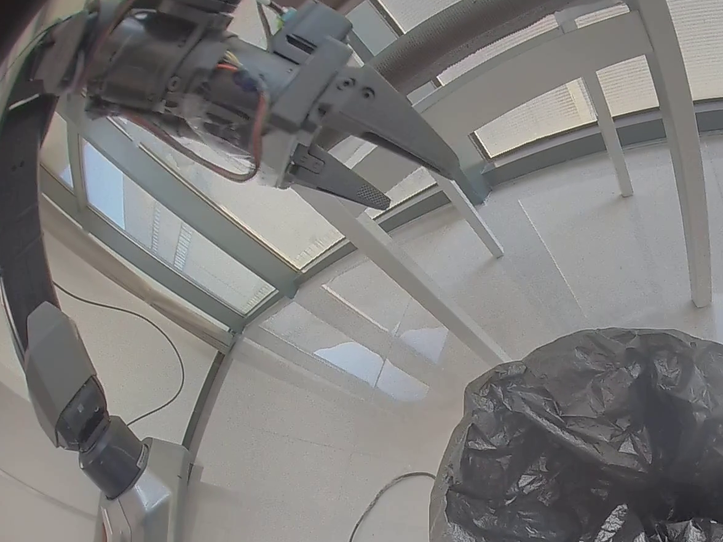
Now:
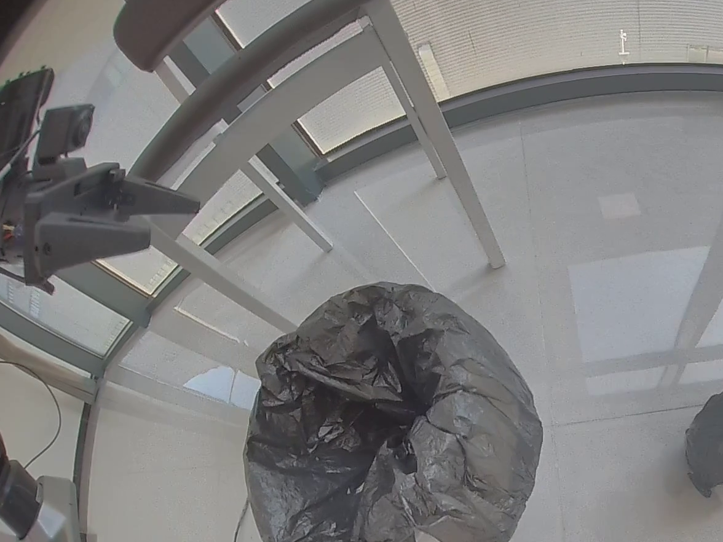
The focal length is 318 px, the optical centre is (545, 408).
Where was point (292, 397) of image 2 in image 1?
[505, 442]
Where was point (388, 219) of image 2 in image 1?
[566, 232]
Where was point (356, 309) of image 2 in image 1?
[632, 357]
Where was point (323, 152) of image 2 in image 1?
[491, 155]
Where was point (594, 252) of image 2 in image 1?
out of view
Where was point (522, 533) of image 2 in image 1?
out of view
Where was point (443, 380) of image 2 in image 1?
out of view
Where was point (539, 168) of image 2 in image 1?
out of view
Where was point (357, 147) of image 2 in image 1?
[528, 155]
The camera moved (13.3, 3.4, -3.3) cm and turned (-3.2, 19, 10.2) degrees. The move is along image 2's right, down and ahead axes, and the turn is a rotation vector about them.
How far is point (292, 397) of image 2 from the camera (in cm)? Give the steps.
In image 1: (505, 442)
Lens distortion: too large to triangulate
Depth: about 24.2 cm
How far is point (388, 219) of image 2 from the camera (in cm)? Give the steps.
In image 1: (566, 232)
Lens distortion: too large to triangulate
Depth: about 63.0 cm
